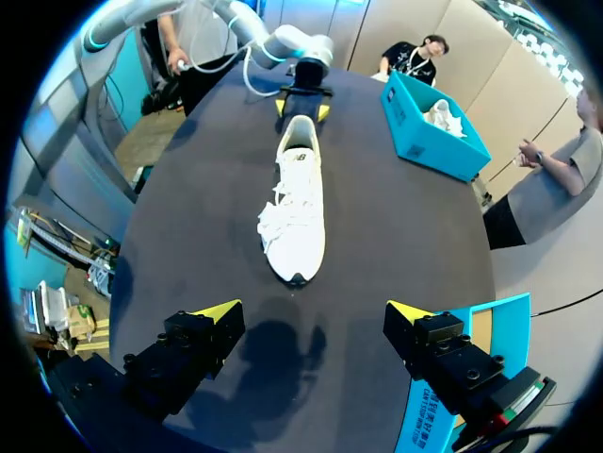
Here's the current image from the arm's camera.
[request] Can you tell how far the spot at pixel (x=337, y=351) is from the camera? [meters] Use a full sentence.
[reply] The image puts the spot at pixel (x=337, y=351) at a depth of 0.291m.
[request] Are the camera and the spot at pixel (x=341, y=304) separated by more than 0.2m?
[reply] Yes
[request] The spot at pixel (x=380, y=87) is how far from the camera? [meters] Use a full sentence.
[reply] Relative to the camera, the spot at pixel (x=380, y=87) sits at a depth of 0.685m.
